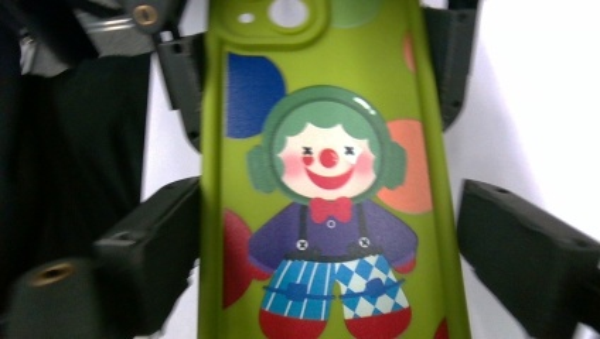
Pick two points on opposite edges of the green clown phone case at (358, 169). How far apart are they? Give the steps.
Physical size: about 6.6 cm
Edges: (203, 169), (445, 169)
Size in pixels = 445 - 203 = 242 px
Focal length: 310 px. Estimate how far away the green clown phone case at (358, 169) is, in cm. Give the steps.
Depth = focal length * physical size / size in pixels = 310 * 6.6 / 242 = 8.5 cm
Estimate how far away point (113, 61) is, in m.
0.32
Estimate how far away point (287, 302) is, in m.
0.08
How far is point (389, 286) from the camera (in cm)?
7.9
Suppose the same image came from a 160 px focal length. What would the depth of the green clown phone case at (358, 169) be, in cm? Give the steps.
Depth = focal length * physical size / size in pixels = 160 * 6.6 / 242 = 4.4 cm
